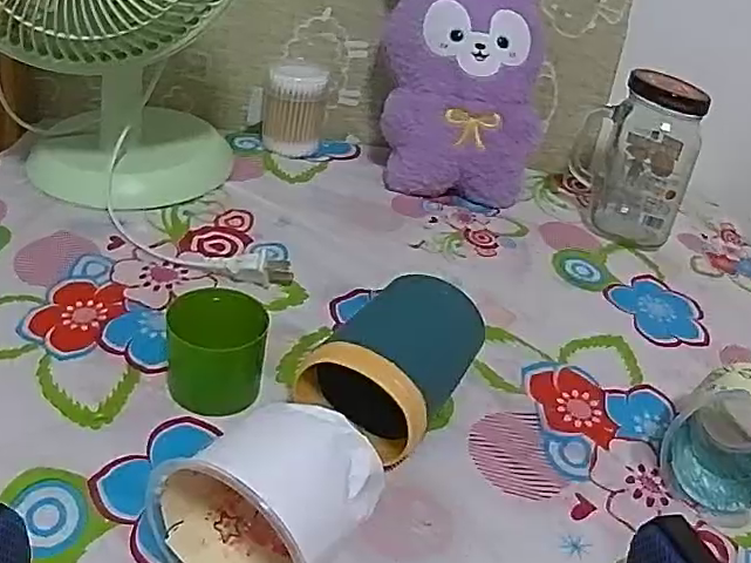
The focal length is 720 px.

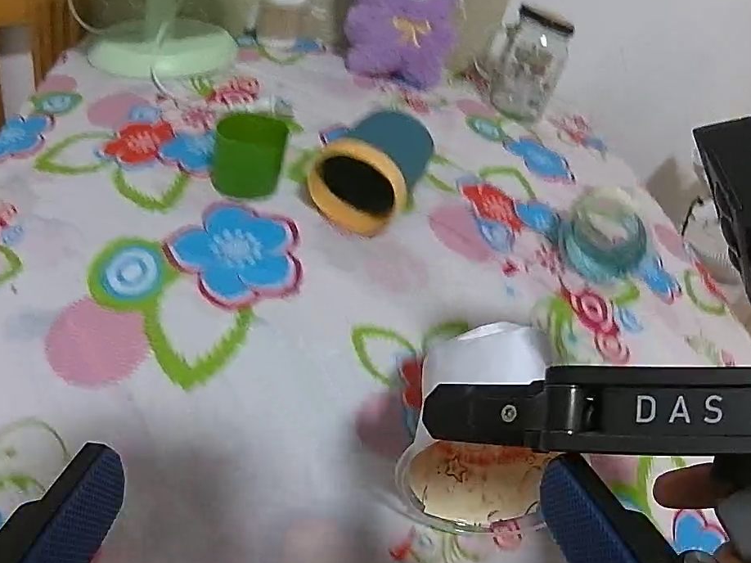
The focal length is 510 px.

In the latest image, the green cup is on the left.
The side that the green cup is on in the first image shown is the left.
